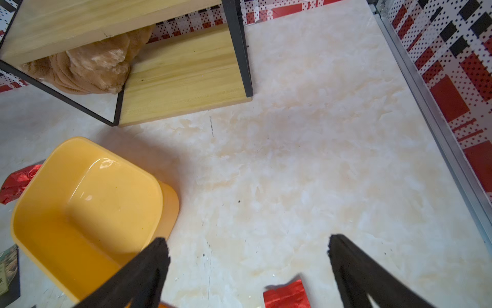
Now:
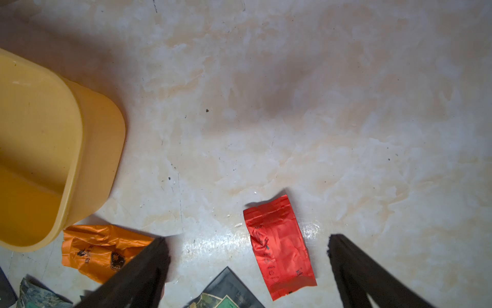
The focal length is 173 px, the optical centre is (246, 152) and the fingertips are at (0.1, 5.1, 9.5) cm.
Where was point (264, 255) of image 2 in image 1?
out of view
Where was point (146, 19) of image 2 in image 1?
[206, 140]
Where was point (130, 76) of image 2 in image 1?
[188, 174]
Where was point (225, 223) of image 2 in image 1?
[246, 305]
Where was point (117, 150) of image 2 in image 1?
[170, 226]
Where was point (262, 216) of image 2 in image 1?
[280, 300]
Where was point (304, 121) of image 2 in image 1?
[311, 214]
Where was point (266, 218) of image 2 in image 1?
[283, 302]
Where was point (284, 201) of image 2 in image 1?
[298, 286]
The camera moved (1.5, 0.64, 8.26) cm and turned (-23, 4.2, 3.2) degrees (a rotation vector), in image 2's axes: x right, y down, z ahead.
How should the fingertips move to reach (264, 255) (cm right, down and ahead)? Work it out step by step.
Same point in image 1: out of view, so can't triangulate
Estimated depth ≈ 18.8 cm
Right of the camera ≈ 2.0 cm
Down from the camera ≈ 10.4 cm
From the fingertips = (right, down, depth) − fingertips = (2.0, 10.4, 18.8) − (0.1, 5.1, 9.5) = (1.9, 5.3, 9.3) cm
Between the fingers? no
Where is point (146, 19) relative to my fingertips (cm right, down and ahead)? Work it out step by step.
Same point in image 1: (206, 140)
Lens distortion: small, but non-square pixels can throw off triangulation
Estimated depth ≈ 20.6 cm
Right of the camera ≈ -11.9 cm
Down from the camera ≈ -14.8 cm
From the fingertips = (right, down, depth) − fingertips = (-11.9, -14.8, 20.6) − (0.1, 5.1, 9.5) = (-12.0, -19.9, 11.1) cm
Between the fingers? no
